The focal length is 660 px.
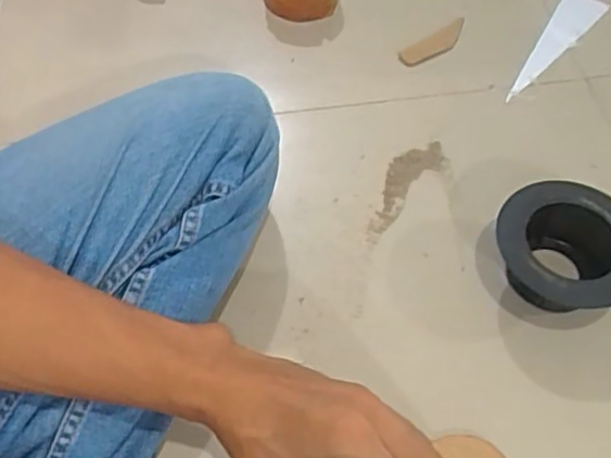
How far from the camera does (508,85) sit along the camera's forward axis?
66.1 cm

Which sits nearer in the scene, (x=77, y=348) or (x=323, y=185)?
(x=77, y=348)

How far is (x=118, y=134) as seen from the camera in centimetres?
44.9

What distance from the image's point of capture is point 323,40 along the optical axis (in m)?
0.696

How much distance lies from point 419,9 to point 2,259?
55.4 centimetres

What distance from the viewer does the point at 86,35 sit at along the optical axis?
720 millimetres

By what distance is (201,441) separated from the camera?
46.7cm

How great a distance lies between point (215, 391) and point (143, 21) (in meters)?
0.497

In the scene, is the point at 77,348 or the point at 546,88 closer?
the point at 77,348

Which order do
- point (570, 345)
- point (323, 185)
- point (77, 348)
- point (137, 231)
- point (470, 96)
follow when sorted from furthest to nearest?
point (470, 96) → point (323, 185) → point (570, 345) → point (137, 231) → point (77, 348)

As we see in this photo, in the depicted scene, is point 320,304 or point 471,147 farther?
point 471,147

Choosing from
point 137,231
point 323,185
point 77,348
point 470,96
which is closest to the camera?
point 77,348

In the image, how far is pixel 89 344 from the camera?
347 mm

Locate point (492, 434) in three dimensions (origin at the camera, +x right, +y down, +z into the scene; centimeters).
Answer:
(13.3, 14.6, 48.1)

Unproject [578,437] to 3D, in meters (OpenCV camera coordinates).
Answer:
(0.194, 0.148, 0.484)

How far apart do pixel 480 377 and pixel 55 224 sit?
324mm

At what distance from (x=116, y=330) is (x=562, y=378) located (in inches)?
13.24

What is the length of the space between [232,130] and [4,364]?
22.0 cm

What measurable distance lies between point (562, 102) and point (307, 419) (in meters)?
0.457

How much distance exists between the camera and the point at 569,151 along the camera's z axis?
624mm

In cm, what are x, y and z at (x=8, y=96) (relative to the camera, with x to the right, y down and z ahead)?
(-30.7, -13.7, 66.1)

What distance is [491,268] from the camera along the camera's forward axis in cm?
54.9

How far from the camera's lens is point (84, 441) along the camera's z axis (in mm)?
398
